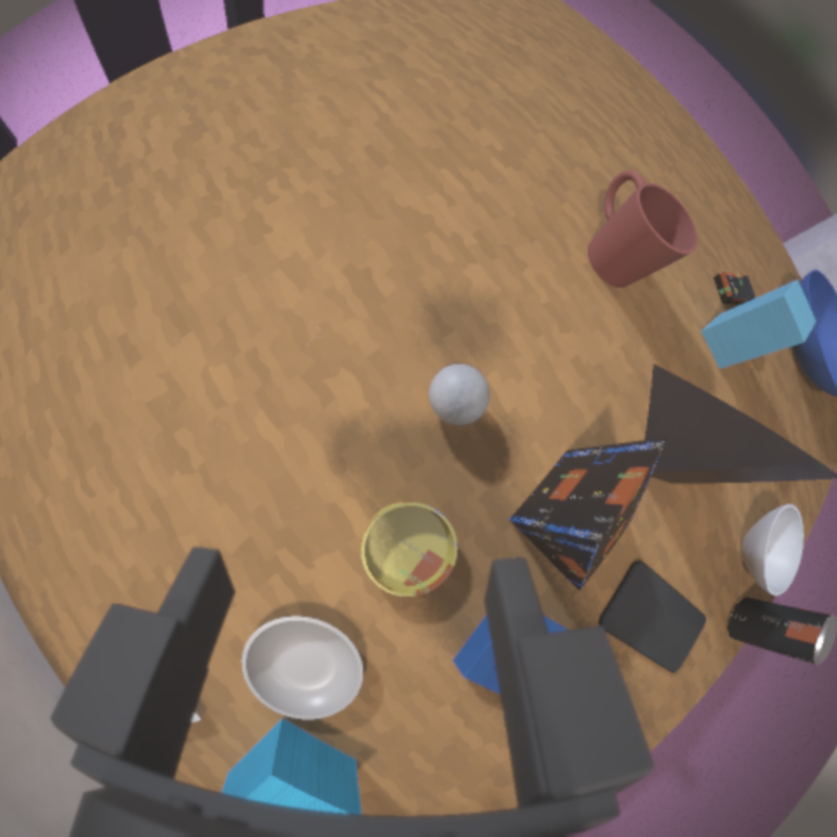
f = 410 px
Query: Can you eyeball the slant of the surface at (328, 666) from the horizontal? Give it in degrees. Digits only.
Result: 3
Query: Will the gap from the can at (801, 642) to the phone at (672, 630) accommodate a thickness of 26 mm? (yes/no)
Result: Yes
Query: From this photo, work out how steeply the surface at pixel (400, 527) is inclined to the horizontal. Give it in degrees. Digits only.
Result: 0
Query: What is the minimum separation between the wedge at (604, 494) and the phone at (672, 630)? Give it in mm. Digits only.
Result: 28
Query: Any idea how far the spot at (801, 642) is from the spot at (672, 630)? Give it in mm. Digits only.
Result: 151
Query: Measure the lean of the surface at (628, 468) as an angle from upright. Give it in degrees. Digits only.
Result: 0
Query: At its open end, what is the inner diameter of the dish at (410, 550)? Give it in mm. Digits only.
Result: 62
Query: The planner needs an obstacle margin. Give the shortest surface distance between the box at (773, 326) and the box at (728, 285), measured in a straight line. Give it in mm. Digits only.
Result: 18
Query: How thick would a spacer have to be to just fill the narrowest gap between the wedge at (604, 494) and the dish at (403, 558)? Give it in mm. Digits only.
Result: 49
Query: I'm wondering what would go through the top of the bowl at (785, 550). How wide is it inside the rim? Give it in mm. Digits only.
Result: 97
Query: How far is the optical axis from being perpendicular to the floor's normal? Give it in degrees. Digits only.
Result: 77
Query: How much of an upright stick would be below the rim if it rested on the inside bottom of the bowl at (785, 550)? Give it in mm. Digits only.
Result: 48
